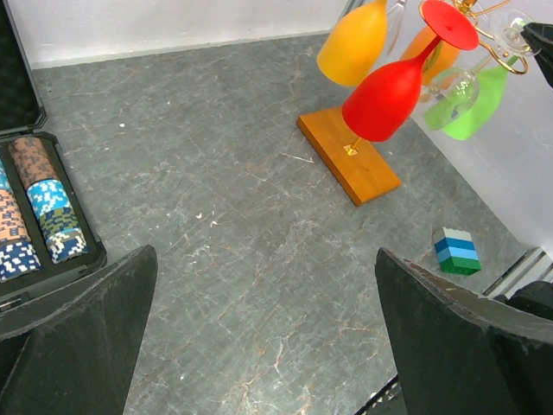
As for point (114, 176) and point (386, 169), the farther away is point (386, 169).
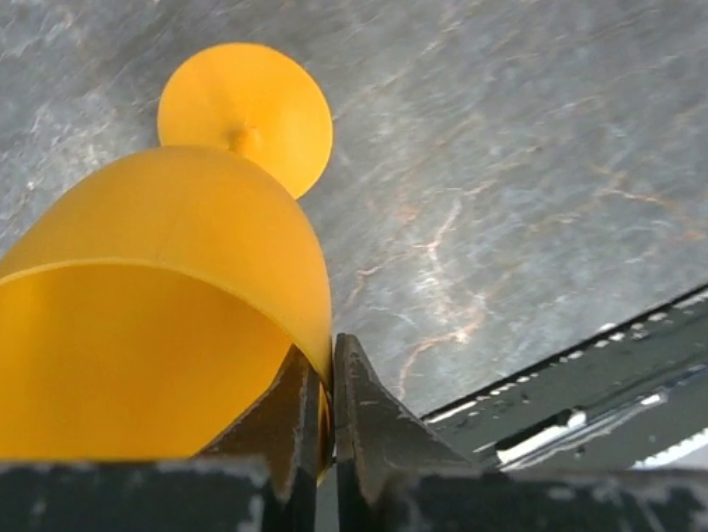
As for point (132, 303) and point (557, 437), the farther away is point (557, 437).
